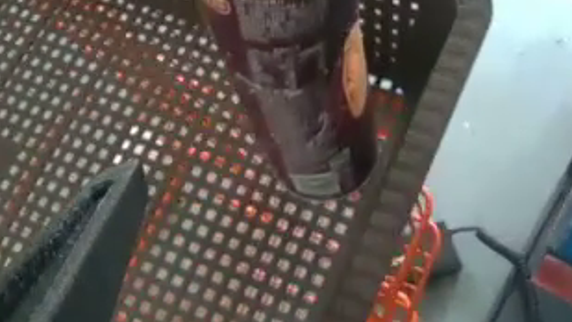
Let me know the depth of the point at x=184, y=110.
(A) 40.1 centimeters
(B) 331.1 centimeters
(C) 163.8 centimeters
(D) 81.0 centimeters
A
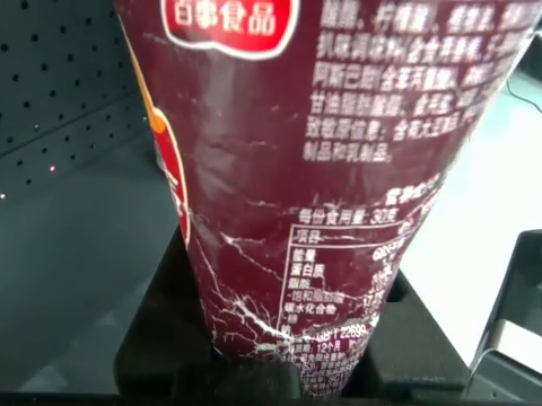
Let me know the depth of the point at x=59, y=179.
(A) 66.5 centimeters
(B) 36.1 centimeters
B
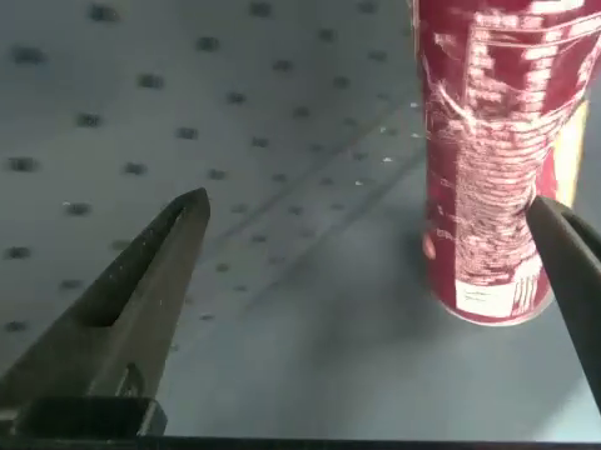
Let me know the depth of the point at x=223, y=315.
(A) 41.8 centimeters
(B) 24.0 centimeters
B
